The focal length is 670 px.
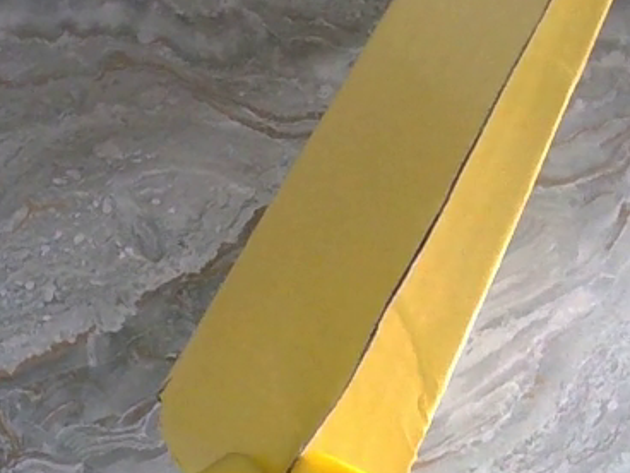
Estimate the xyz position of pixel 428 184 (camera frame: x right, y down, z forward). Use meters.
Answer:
(0.018, -0.008, 0.107)

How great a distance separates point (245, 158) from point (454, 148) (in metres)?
0.163

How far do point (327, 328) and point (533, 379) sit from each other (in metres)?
0.221

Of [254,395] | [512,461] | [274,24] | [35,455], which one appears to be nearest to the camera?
[254,395]

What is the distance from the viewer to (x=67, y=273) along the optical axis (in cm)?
24.4

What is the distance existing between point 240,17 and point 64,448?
0.584 feet

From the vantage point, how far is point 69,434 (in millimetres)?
242

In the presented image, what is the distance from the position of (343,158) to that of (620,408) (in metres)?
0.250

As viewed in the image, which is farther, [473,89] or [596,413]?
[596,413]

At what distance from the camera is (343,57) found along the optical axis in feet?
0.905

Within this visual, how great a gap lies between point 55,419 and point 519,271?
19.8 cm

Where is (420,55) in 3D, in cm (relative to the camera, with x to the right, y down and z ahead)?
(1.8, -3.1, 11.8)

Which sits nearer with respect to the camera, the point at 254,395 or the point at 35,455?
the point at 254,395

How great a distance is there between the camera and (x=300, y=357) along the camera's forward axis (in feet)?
0.324

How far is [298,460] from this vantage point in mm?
87

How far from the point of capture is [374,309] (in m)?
0.099

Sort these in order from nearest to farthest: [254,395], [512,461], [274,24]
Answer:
1. [254,395]
2. [274,24]
3. [512,461]

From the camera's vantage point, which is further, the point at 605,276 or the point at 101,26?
the point at 605,276

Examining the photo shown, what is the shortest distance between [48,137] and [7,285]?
56mm

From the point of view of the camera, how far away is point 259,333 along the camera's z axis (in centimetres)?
10.3

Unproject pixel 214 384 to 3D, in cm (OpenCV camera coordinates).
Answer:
(-1.6, 2.3, 10.2)

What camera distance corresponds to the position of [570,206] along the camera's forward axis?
0.302 metres

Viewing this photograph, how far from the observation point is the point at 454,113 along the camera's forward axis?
11.2 cm
